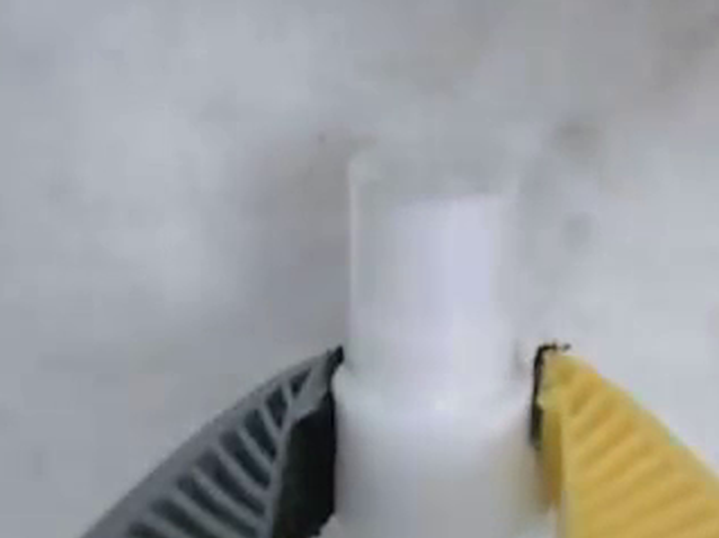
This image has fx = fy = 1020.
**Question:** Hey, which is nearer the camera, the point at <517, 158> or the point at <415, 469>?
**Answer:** the point at <415, 469>

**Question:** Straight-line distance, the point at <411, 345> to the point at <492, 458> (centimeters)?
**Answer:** approx. 1.6 centimetres

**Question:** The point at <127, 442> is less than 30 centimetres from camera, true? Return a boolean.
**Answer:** true

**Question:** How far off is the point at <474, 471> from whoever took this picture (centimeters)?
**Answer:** approx. 11.8 centimetres

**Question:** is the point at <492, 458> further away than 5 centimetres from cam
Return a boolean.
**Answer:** true

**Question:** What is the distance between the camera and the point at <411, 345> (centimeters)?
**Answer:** approx. 11.6 centimetres

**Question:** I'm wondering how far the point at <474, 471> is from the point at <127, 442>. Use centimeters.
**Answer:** approx. 7.5 centimetres

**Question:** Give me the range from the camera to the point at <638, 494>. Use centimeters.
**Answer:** approx. 10.4 centimetres

